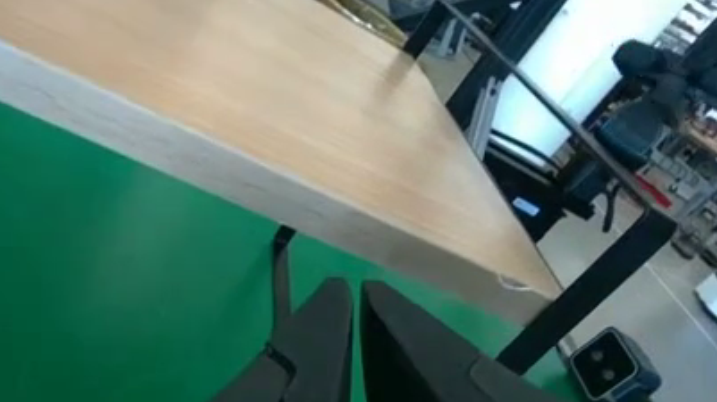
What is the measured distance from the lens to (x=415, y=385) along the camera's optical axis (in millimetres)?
71

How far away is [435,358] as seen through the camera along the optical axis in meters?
0.074

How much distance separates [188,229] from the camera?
282mm

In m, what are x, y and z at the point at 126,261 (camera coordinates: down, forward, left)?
(0.027, 0.245, 0.102)

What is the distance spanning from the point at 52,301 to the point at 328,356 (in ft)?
0.583

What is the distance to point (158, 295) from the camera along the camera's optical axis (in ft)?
0.786

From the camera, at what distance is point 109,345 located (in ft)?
0.691

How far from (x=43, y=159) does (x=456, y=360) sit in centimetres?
24.8

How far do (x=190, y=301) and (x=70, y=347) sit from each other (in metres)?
0.058

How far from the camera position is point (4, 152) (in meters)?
0.249

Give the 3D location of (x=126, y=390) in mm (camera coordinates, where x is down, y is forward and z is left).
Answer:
(68, 200, 84)

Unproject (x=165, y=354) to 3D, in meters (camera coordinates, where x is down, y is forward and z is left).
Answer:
(0.060, 0.221, 0.076)

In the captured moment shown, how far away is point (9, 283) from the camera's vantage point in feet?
0.668

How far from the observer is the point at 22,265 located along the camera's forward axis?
21.3 centimetres

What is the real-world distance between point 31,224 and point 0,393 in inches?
3.16

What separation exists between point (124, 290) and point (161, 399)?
0.049 m

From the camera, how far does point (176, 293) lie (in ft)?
0.807
